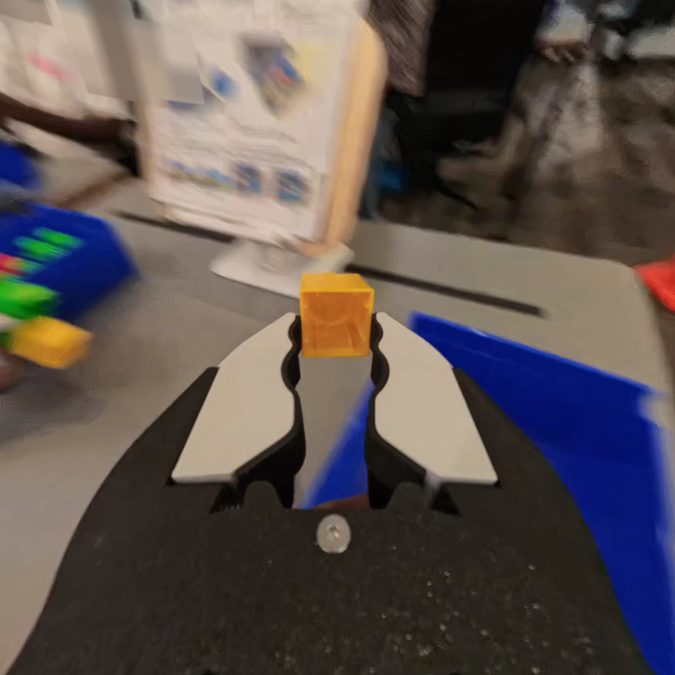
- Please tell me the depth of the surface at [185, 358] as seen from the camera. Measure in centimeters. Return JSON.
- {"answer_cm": 41.2}
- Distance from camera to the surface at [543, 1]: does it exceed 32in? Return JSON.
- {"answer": true}
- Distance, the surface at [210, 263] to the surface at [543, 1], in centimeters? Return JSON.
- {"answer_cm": 161.9}
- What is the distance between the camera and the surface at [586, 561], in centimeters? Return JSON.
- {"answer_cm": 4.9}
